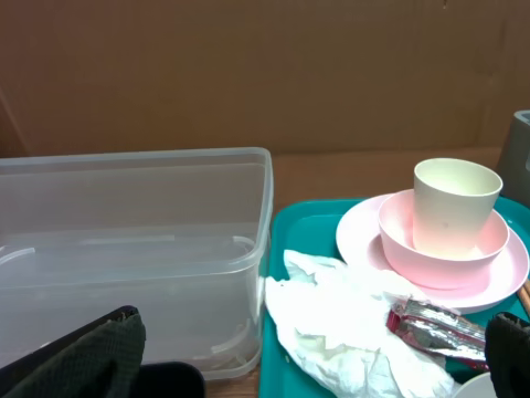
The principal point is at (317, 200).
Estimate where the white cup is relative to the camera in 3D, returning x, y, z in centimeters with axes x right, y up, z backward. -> [13.4, 1.5, -34.4]
